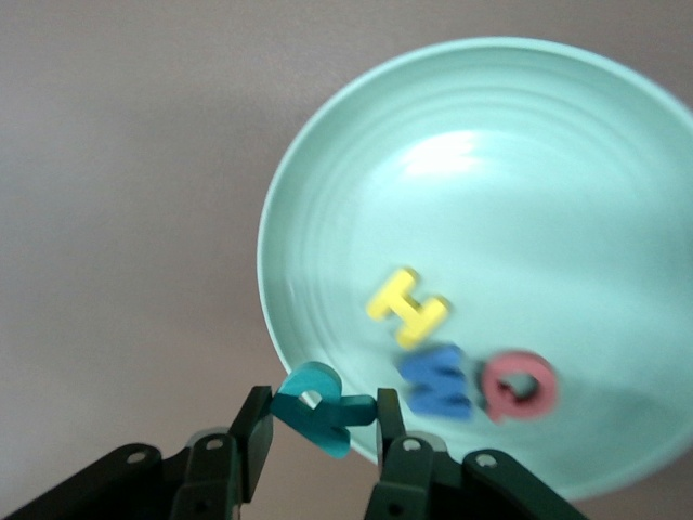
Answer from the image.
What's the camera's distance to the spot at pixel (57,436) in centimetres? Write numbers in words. thirty-seven centimetres
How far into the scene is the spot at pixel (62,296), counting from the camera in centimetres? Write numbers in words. thirty-three centimetres
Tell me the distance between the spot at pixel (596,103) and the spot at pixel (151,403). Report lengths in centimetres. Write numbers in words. thirty-three centimetres
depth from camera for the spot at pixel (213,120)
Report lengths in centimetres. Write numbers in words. twenty-four centimetres
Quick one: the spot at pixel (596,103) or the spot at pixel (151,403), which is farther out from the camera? the spot at pixel (151,403)
